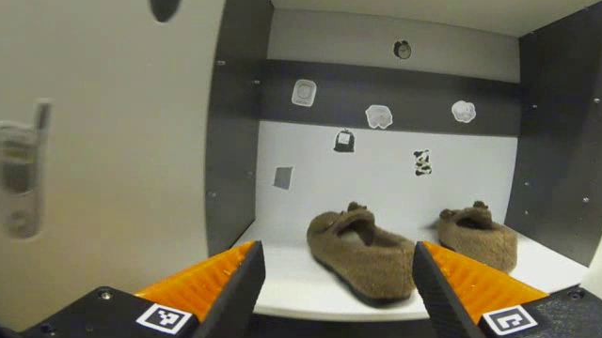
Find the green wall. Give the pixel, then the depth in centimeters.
Green wall not visible.
Judge whether the white shelf at (305, 285) lies more than 50 cm away from the camera.
No.
How far off is the spot at pixel (148, 7) from whoever took this picture? [centimeters]
13.3
I want to know how far the spot at pixel (223, 35) is from the camera. [centimeters]
28.7
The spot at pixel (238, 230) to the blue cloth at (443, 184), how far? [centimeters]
Can't see any blue cloth.
